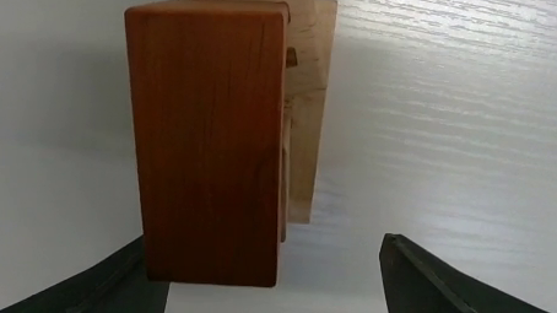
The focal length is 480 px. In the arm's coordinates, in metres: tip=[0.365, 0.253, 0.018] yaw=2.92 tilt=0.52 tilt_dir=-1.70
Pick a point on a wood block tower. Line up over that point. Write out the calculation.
Wood block tower: pixel (236, 119)
Where the gripper would land: (275, 218)
Offset right in the picture ≈ -0.005 m
Offset up in the picture ≈ 0.048 m
Picture right, in the arm's axes = (cos(yaw), sin(yaw)) = (cos(2.92), sin(2.92)) = (-0.976, 0.220)
Picture up, in the arm's axes = (-sin(yaw), cos(yaw)) = (-0.220, -0.976)
Move = offset right · picture right + offset up · picture up = -0.005 · (-0.976, 0.220) + 0.048 · (-0.220, -0.976) = (-0.006, -0.048) m
Goal = tip + move = (0.365, 0.253) + (-0.006, -0.048) = (0.359, 0.205) m
Length of the move = √((-0.006)² + (-0.048)²) = 0.048 m
Lined up before the move (within 0.02 m)? 0.048 ≥ 0.02, so no
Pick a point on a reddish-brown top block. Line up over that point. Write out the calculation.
Reddish-brown top block: pixel (205, 144)
Where the gripper would land: (275, 218)
Offset right in the picture ≈ -0.011 m
Offset up in the picture ≈ 0.043 m
Picture right, in the arm's axes = (cos(yaw), sin(yaw)) = (cos(2.92), sin(2.92)) = (-0.976, 0.220)
Picture up, in the arm's axes = (-sin(yaw), cos(yaw)) = (-0.220, -0.976)
Move = offset right · picture right + offset up · picture up = -0.011 · (-0.976, 0.220) + 0.043 · (-0.220, -0.976) = (0.001, -0.044) m
Goal = tip + move = (0.365, 0.253) + (0.001, -0.044) = (0.366, 0.209) m
Length of the move = √(0.001² + (-0.044)²) = 0.044 m
Lined up before the move (within 0.02 m)? 0.044 ≥ 0.02, so no
